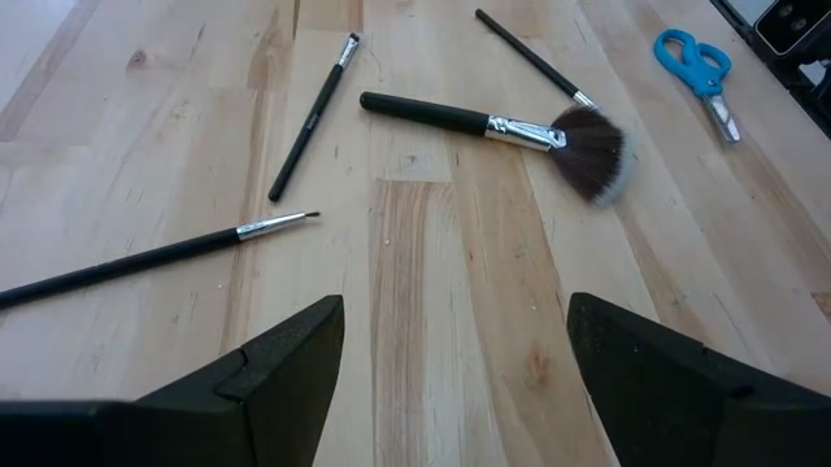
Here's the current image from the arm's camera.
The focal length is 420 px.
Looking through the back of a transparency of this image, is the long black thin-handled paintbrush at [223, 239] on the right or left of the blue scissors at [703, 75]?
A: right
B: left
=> A: right
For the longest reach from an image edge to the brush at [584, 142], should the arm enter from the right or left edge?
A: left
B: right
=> A: left
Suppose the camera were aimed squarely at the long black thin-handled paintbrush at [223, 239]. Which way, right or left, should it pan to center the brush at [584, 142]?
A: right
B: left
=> A: right
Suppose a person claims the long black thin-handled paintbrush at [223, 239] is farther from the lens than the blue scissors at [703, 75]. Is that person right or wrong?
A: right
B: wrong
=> B: wrong
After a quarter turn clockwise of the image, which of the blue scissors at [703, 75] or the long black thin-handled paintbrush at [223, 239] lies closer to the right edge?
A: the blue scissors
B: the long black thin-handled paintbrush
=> A: the blue scissors
